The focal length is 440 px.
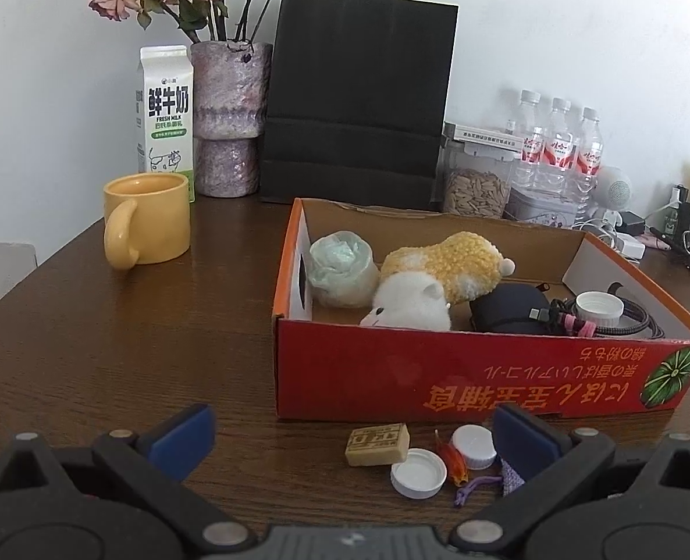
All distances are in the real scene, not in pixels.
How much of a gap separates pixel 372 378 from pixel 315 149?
0.452 metres

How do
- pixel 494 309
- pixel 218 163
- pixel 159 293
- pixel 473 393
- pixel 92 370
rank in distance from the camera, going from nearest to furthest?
pixel 473 393 → pixel 92 370 → pixel 494 309 → pixel 159 293 → pixel 218 163

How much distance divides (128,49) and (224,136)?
0.972ft

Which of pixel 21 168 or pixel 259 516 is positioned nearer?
pixel 259 516

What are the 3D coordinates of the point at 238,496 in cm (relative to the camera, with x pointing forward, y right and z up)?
(19.7, -5.5, -10.9)

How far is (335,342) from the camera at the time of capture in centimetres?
22.0

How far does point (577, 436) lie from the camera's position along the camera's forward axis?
9.0 centimetres

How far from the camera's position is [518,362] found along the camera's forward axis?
0.233 metres

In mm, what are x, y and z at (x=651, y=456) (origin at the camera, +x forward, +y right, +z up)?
(72, 67, -38)

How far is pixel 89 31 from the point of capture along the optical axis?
603mm

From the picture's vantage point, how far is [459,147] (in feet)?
1.944

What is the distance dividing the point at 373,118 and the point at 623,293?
0.403 meters

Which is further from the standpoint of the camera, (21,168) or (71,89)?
(21,168)

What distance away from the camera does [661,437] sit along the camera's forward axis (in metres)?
0.247

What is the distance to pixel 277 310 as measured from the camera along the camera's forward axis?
0.729ft

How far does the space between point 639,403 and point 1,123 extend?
112.3 cm

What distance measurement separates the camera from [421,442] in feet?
0.790
